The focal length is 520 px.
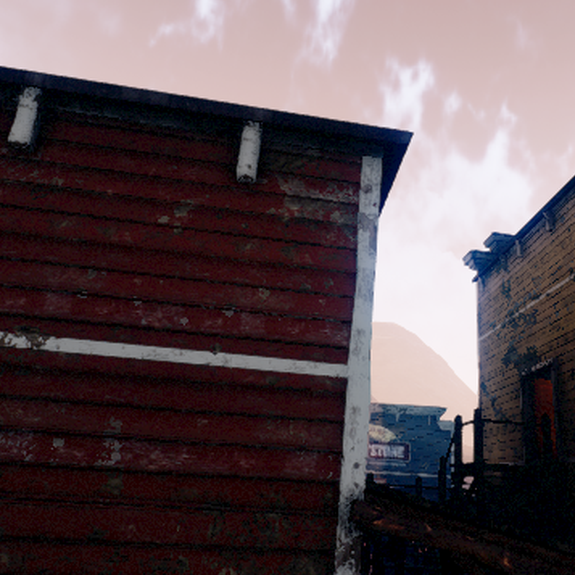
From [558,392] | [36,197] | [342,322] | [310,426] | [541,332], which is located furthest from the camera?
[541,332]

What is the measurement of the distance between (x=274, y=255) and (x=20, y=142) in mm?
2192

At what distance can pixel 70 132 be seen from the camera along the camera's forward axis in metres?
4.62

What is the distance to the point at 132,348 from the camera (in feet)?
13.1

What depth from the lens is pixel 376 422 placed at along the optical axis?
30470 millimetres

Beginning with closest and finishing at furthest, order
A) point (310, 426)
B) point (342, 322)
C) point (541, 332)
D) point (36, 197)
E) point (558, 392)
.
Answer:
1. point (310, 426)
2. point (342, 322)
3. point (36, 197)
4. point (558, 392)
5. point (541, 332)

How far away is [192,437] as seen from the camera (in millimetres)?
3774

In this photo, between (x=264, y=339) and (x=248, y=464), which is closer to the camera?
(x=248, y=464)

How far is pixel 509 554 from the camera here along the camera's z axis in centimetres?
337

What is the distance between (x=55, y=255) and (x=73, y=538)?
6.60 ft

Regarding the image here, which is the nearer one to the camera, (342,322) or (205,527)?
(205,527)

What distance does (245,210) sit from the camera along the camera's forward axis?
440 centimetres

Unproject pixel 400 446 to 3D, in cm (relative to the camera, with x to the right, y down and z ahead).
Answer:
(673, 942, 2974)

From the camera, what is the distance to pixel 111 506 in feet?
11.9

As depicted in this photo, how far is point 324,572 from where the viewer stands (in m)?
3.48

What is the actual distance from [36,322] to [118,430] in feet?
3.32

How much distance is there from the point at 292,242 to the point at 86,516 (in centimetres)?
241

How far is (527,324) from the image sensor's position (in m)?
13.0

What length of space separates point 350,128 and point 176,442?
2.88 meters

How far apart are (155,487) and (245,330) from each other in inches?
48.4

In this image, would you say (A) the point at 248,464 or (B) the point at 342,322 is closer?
(A) the point at 248,464

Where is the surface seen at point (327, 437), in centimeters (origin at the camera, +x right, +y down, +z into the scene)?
(31, 110, 379)

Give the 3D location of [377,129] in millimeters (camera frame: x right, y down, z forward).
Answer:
(804, -1384, 4451)
